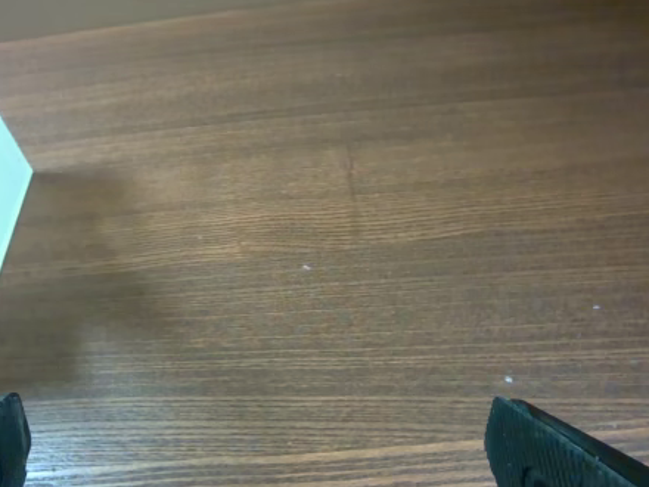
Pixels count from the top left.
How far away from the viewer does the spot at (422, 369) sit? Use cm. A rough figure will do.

Estimated at 24 cm.

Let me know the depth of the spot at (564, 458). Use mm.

Estimated at 79 mm.

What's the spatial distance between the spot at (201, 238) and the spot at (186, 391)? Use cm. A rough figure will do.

Somewhere around 11 cm.

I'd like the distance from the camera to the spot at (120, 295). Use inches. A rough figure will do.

It's about 11 in away.

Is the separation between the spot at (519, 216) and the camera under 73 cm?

yes

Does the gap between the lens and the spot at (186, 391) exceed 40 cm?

no

